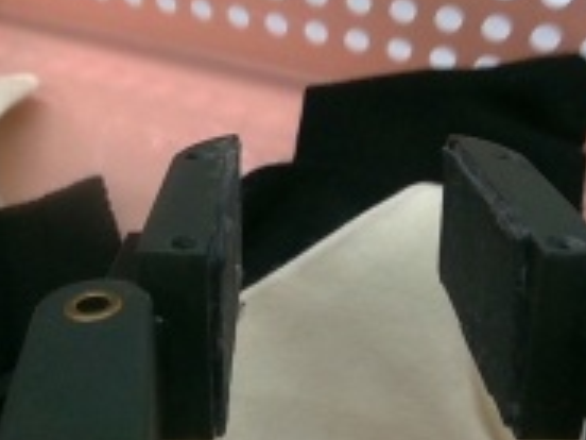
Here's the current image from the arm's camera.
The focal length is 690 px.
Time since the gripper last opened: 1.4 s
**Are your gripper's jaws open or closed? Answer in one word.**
Open

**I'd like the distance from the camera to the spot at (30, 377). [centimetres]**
6.1 cm.

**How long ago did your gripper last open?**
1.4 seconds ago

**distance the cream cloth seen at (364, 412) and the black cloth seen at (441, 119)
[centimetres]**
8.9 cm.

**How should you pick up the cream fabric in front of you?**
Pinch a fold and lift gently.

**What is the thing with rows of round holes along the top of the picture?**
It is the side of a pink perforated basket.

